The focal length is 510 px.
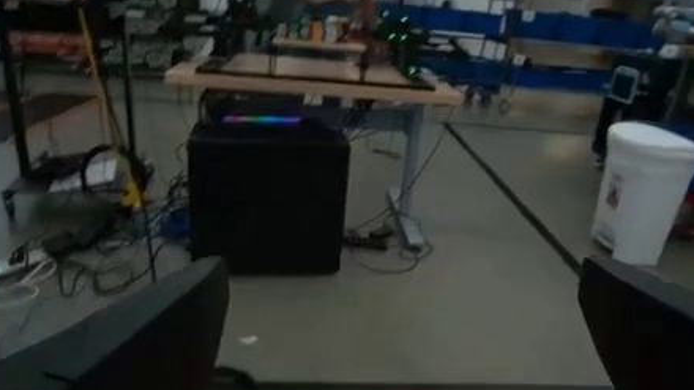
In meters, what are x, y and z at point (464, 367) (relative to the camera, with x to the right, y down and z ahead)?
(0.389, 0.568, 1.677)

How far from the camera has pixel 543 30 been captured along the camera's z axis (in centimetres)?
492.7

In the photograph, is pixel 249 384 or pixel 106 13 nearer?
pixel 249 384

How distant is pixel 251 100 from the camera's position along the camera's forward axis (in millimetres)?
2406

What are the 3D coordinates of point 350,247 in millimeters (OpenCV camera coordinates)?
(19, 242, 2391)

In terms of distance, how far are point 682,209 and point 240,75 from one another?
94.84 inches

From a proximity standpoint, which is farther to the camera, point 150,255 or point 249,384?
point 150,255

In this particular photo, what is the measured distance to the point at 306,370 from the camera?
1.603 m

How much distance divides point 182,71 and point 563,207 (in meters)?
2.294

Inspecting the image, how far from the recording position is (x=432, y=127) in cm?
459.0

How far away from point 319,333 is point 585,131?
165.07 inches

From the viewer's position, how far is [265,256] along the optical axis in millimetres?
2050

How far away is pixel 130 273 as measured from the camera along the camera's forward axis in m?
2.012

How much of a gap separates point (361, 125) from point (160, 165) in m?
1.214

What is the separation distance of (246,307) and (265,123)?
768mm

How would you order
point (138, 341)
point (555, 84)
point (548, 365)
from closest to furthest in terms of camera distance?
point (138, 341), point (548, 365), point (555, 84)

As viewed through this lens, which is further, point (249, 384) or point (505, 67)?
point (505, 67)

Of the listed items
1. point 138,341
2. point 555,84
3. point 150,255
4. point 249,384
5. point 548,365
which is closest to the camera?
point 138,341

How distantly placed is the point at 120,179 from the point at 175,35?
70.4cm

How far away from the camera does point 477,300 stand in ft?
6.726

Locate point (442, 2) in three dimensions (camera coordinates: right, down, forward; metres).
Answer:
(0.946, -1.909, 5.013)

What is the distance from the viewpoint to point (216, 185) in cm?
190.6

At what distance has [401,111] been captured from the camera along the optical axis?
249.6cm
